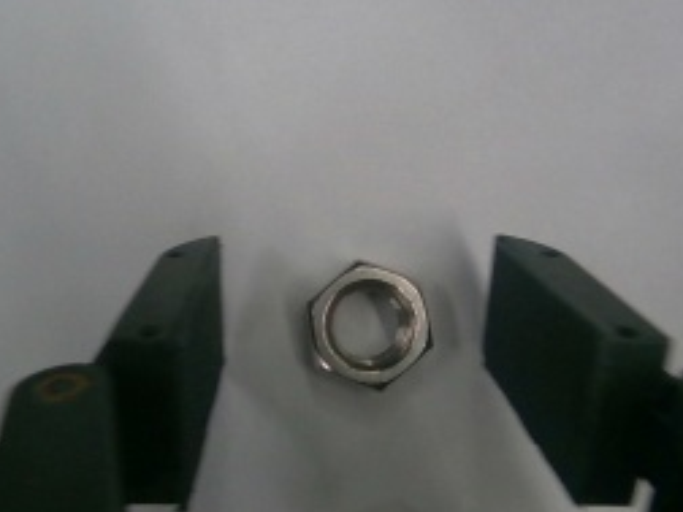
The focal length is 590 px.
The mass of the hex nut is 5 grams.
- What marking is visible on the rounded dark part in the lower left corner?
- A brownish ring
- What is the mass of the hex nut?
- The mass of the hex nut is 5 grams.
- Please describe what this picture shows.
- The picture shows a metallic hex nut resting on a plain pale surface between the two dark fingers of a gripper.
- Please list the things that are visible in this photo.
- Hex nut, two dark gripper fingers, pale surface
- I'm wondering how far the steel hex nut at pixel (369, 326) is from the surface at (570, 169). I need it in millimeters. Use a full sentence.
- Measured point to point, the surface at (570, 169) and the steel hex nut at pixel (369, 326) are 50 mm apart.
